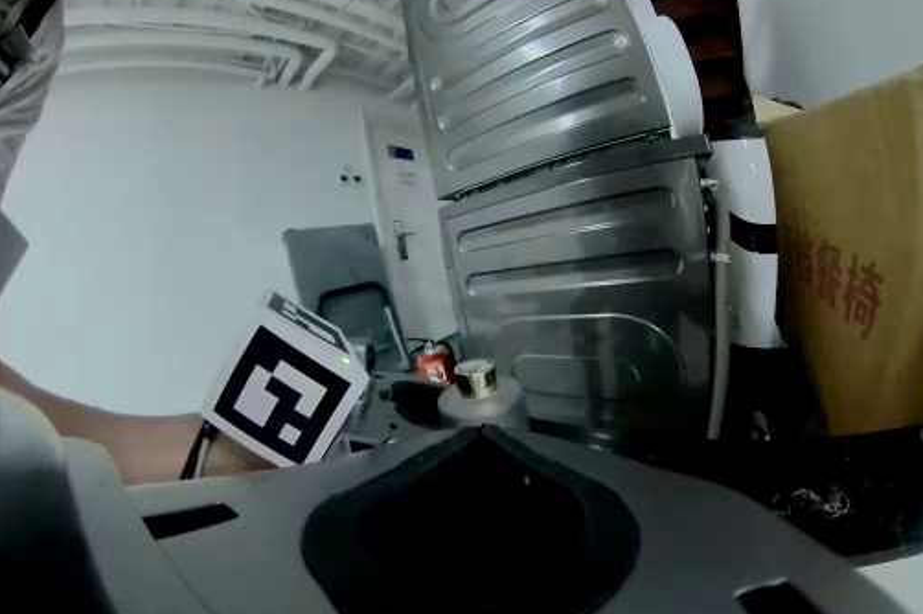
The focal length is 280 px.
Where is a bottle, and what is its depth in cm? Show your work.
Position in the image: (480, 399)
Opposite edges: (444, 392), (523, 394)
Apparent size = √((523 − 444)² + (394 − 392)²) = 79 px
Actual size ≈ 5.8 cm
Distance = focal length × actual size / apparent size = 280 × 5.8 / 79 = 20.6 cm
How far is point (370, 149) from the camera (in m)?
2.03
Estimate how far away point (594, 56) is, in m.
0.34
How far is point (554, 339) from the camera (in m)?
0.50
